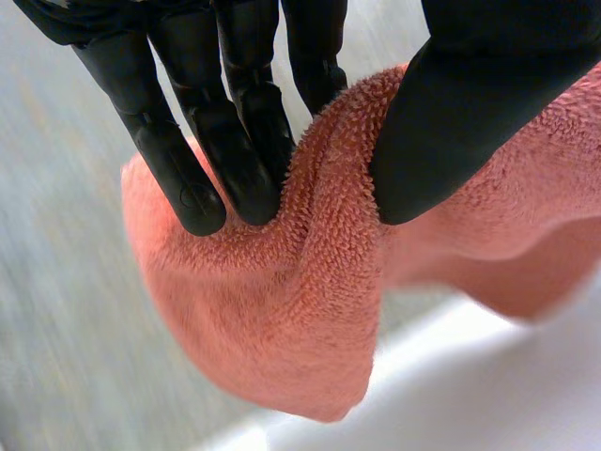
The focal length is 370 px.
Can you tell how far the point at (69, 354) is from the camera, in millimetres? 548 mm
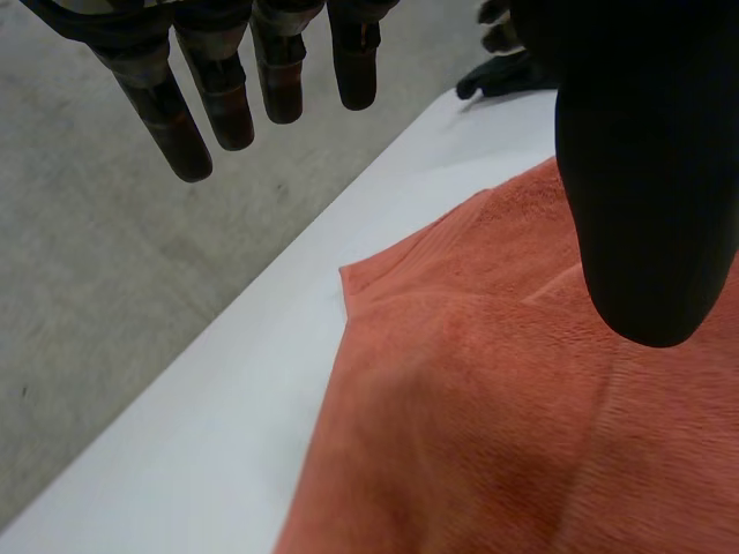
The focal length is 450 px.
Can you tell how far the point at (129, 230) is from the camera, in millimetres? 577 mm
